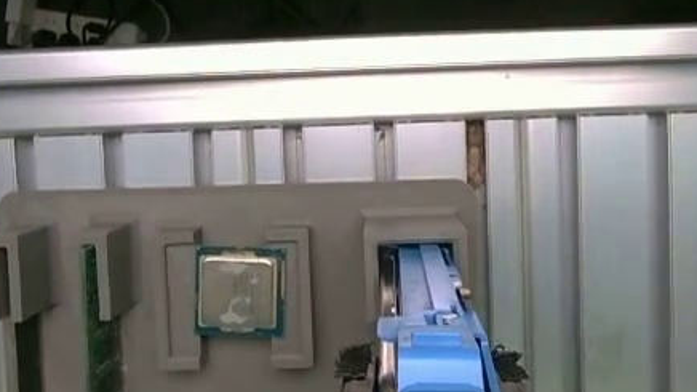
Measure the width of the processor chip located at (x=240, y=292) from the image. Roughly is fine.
0.04m
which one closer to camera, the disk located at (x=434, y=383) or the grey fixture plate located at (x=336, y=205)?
the disk
